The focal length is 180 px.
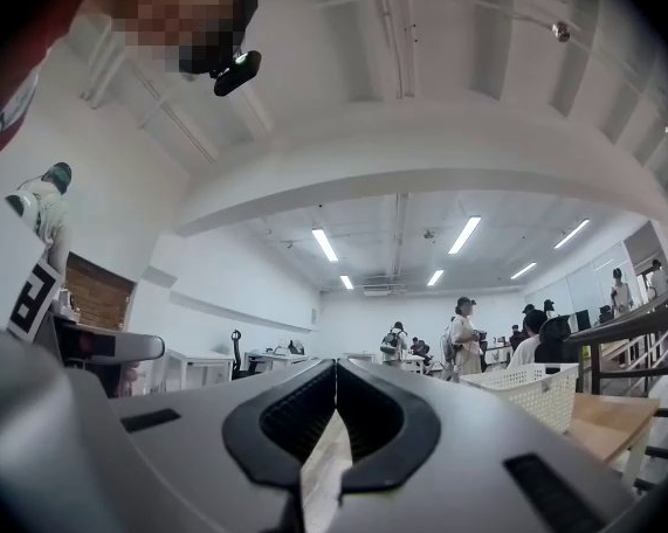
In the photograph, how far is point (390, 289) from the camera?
609.1 centimetres

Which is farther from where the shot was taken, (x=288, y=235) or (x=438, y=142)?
(x=288, y=235)

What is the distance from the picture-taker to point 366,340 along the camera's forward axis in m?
5.86

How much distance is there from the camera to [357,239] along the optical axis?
168.79 inches

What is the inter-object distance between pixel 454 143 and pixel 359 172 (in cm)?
81.6

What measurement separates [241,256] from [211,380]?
7.555ft

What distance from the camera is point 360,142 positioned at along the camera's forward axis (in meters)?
1.31

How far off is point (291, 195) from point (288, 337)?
4381 mm

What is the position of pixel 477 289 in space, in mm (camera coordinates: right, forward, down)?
(5177, 5334, 778)

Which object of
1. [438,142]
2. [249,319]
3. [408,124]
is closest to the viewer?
[438,142]

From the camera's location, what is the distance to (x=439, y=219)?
3583 mm

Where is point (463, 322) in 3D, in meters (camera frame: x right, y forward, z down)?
(1.739, 2.001, 0.732)

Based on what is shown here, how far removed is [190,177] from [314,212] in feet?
7.32

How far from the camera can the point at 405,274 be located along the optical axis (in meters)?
6.05

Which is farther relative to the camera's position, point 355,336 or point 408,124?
point 355,336

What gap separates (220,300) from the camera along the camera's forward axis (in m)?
2.76

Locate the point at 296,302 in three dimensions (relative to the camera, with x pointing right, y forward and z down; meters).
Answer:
(-1.140, 5.282, 1.082)

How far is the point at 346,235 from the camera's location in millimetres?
3877

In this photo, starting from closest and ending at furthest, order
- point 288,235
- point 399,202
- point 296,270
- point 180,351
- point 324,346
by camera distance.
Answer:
point 180,351, point 399,202, point 288,235, point 296,270, point 324,346

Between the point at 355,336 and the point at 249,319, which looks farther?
the point at 355,336

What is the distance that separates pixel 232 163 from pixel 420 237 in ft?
13.91

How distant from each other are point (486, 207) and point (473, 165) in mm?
3143

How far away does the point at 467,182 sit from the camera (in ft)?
3.46
